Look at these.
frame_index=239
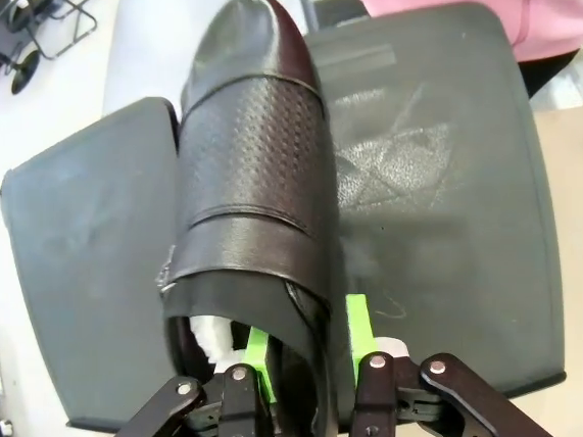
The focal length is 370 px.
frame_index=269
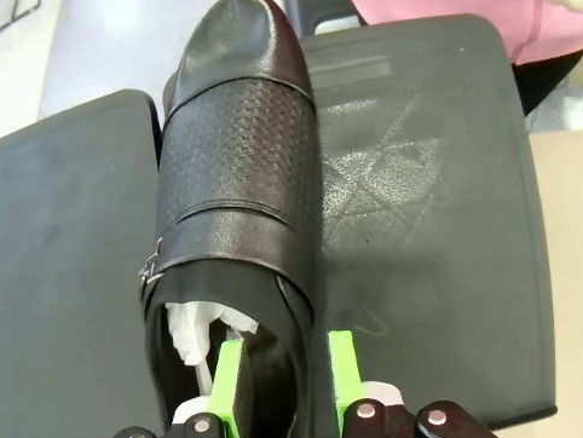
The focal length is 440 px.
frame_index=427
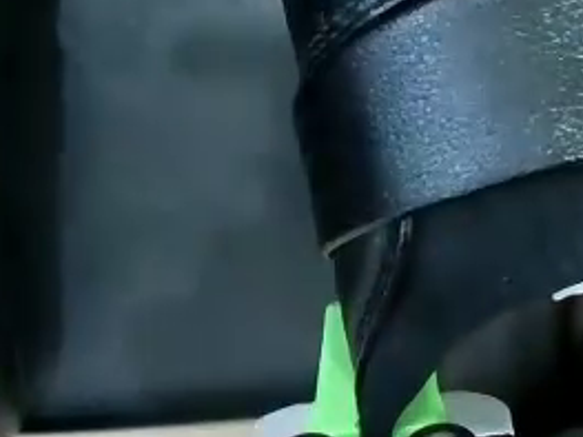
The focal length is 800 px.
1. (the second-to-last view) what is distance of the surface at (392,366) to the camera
I'd say 0.240 meters.
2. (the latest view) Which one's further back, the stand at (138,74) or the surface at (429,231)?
The stand at (138,74) is the more distant one.
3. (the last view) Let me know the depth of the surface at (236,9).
Around 0.224 meters.
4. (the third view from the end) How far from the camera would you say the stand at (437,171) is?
It's 0.197 meters away.
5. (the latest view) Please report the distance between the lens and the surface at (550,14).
I'd estimate 0.087 meters.
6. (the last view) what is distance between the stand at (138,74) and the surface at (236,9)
I'd say 0.034 meters.
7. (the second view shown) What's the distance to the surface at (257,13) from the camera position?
The camera is 0.218 meters from the surface at (257,13).
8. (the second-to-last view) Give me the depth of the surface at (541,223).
The camera is 0.228 meters from the surface at (541,223).
